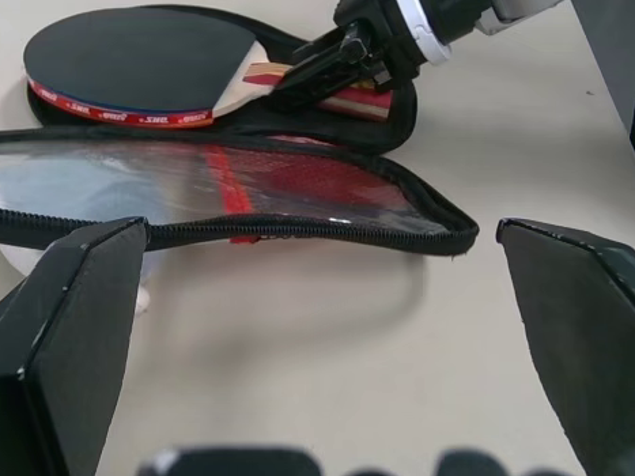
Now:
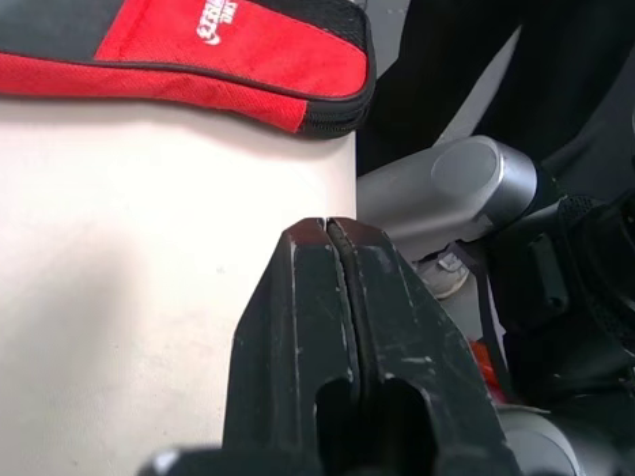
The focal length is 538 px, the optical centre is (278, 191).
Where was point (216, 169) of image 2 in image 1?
hidden
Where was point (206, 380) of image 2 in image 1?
out of view
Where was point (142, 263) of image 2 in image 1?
out of view
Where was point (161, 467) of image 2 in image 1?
on the gripper
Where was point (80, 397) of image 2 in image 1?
out of view
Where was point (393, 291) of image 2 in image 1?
on the gripper
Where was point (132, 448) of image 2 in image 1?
out of view
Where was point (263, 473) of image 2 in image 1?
on the gripper
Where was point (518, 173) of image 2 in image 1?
out of view
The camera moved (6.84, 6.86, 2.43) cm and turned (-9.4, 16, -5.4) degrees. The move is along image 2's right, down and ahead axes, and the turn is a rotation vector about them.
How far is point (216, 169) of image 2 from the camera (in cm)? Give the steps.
Same point in image 1: hidden, so can't triangulate
Depth by eye ~ 22.9 cm
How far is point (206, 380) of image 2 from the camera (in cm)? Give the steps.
Same point in image 1: out of view, so can't triangulate
Depth by eye ~ 18.1 cm
